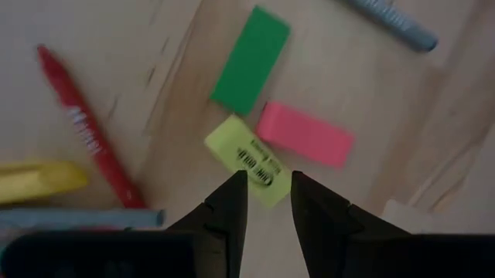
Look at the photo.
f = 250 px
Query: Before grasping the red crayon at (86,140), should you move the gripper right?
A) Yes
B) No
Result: B
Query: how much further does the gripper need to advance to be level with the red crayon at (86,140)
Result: 7mm.
